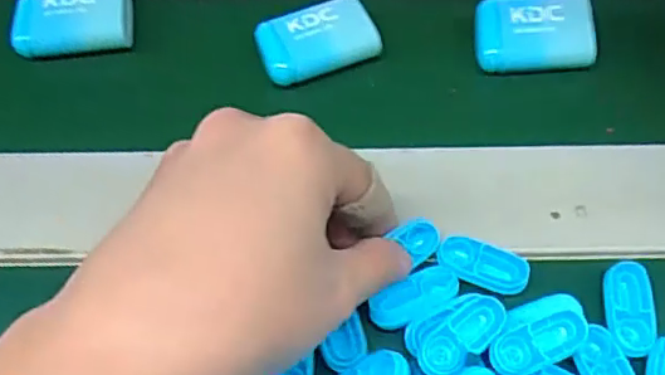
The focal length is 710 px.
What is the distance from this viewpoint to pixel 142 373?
0.17m

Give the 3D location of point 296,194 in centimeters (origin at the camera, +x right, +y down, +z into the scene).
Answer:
(-1.0, 0.2, 19.3)

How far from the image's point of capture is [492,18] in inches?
12.50

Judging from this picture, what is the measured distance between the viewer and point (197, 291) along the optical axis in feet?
0.58

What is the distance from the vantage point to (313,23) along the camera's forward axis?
0.32 meters

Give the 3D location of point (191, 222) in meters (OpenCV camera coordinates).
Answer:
(-0.036, 0.009, 0.182)

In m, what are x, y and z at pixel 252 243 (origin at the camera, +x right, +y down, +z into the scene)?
(-0.021, 0.015, 0.184)

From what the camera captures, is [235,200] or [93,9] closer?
[235,200]

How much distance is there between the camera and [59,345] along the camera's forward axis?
0.550 ft

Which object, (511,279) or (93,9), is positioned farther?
(93,9)

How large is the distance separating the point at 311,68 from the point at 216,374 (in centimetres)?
17.1

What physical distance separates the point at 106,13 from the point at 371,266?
19.0 centimetres

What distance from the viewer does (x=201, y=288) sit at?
17.6 cm

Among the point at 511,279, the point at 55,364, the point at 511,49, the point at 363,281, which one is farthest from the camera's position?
the point at 511,49

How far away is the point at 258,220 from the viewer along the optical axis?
0.611 ft

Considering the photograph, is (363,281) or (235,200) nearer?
(235,200)

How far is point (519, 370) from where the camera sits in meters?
0.23

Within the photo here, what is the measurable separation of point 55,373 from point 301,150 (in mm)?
83

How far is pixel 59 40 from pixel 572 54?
0.23m

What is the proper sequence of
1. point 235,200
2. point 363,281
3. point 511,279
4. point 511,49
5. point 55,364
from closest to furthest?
point 55,364
point 235,200
point 363,281
point 511,279
point 511,49

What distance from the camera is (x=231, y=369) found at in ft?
0.59

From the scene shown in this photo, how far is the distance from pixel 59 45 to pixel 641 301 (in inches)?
10.47

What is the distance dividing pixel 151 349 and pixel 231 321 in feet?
0.07
